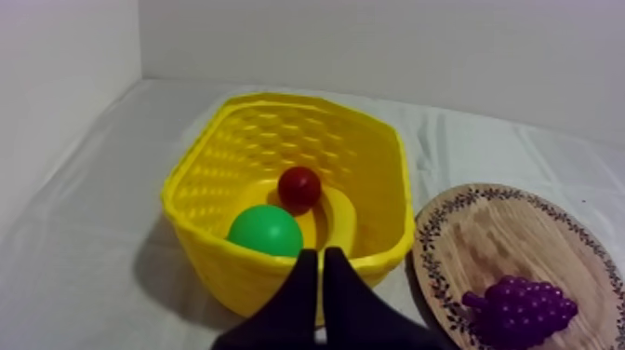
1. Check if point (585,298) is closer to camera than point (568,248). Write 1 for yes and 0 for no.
1
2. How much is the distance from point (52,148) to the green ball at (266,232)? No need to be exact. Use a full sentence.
A string stretched from point (52,148) to the green ball at (266,232) would measure 33 cm.
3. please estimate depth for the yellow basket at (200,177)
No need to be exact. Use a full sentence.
Judging by eye, the yellow basket at (200,177) is 30 cm from the camera.
